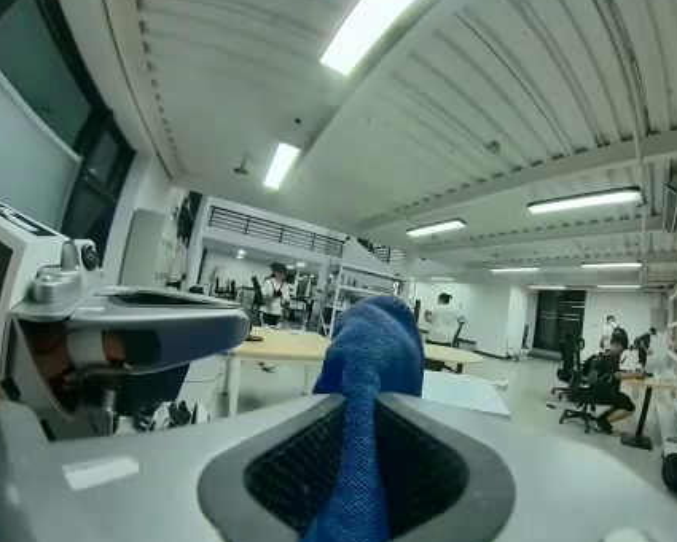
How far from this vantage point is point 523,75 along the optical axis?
106.6cm

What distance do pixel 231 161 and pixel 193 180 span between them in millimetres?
1194

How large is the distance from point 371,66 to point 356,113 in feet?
2.195

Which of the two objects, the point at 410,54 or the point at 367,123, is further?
the point at 367,123

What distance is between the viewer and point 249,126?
2348mm

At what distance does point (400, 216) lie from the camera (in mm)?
3887

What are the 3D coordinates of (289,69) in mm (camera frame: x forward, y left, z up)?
(1535, 415, 1548)

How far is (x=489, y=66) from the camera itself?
3.645ft

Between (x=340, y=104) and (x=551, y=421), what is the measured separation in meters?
4.237

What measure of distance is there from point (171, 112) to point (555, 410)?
20.233 feet

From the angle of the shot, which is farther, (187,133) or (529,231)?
(529,231)

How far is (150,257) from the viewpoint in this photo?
2.580 metres

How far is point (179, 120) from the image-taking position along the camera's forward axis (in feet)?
7.474

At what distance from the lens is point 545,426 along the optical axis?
194.3cm

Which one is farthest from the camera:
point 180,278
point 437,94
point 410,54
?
point 180,278

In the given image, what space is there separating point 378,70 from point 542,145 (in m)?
1.656

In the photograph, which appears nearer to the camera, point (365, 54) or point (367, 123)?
point (365, 54)

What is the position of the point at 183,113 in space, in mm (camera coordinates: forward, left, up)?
(2162, 1731, 1709)

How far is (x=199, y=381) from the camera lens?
7.796ft

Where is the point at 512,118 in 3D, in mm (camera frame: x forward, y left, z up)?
(1470, -1386, 1271)

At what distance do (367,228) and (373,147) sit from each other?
2.290m

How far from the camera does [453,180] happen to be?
266.8 centimetres

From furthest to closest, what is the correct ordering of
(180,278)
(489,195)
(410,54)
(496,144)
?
(180,278) → (489,195) → (496,144) → (410,54)
